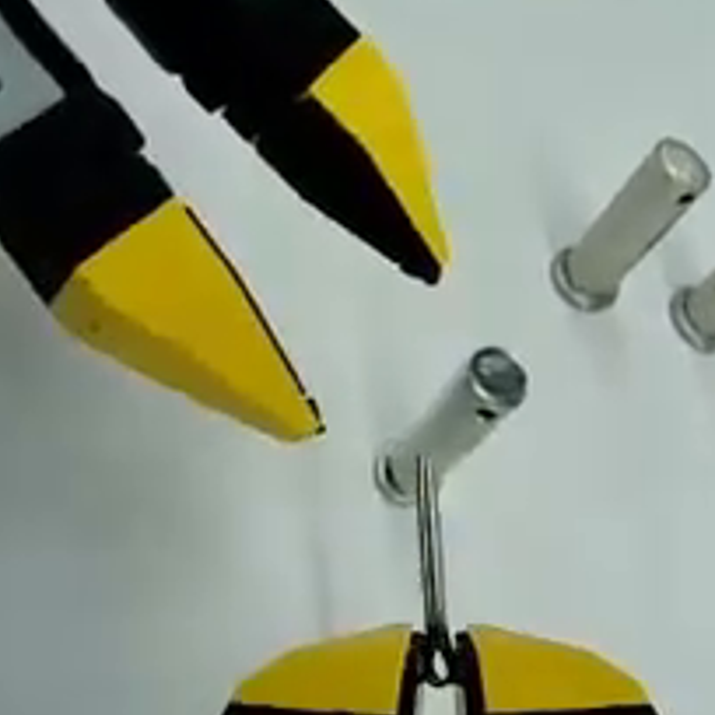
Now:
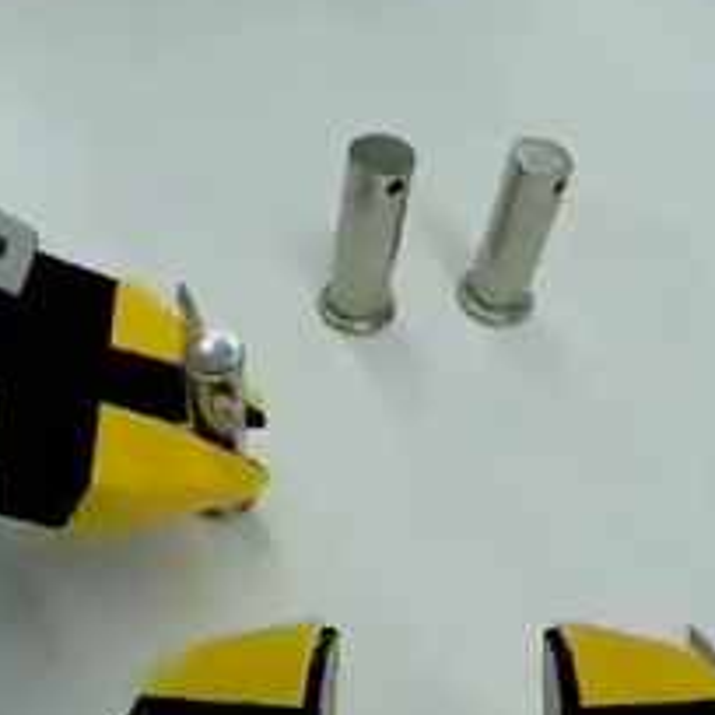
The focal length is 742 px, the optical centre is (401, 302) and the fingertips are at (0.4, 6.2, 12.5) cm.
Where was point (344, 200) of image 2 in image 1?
[628, 187]
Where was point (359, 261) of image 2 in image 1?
[609, 243]
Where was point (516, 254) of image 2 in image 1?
out of view
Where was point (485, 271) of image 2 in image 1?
[707, 297]
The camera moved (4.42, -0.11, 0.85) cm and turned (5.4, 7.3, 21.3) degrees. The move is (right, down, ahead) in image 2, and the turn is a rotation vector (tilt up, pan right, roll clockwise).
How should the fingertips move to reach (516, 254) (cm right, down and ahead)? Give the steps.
Same point in image 1: out of view, so can't triangulate
Depth ≈ 23.6 cm
Right of the camera = (x − centre x) × depth ÷ focal length = (516 − 401) × 23.6 ÷ 742 = 3.7 cm
Down from the camera = (y − centre y) × depth ÷ focal length = (254 − 302) × 23.6 ÷ 742 = -1.5 cm
From the fingertips = (right, down, depth) − fingertips = (3.7, -1.5, 23.6) − (0.4, 6.2, 12.5) = (3.3, -7.7, 11.1) cm
Between the fingers? no
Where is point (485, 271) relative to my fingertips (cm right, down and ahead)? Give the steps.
Same point in image 1: (707, 297)
Lens distortion: too large to triangulate
Depth ≈ 24.7 cm
Right of the camera = (x − centre x) × depth ÷ focal length = (485 − 401) × 24.7 ÷ 742 = 2.8 cm
Down from the camera = (y − centre y) × depth ÷ focal length = (271 − 302) × 24.7 ÷ 742 = -1.0 cm
From the fingertips = (right, down, depth) − fingertips = (2.8, -1.0, 24.7) − (0.4, 6.2, 12.5) = (2.4, -7.2, 12.2) cm
Between the fingers? no
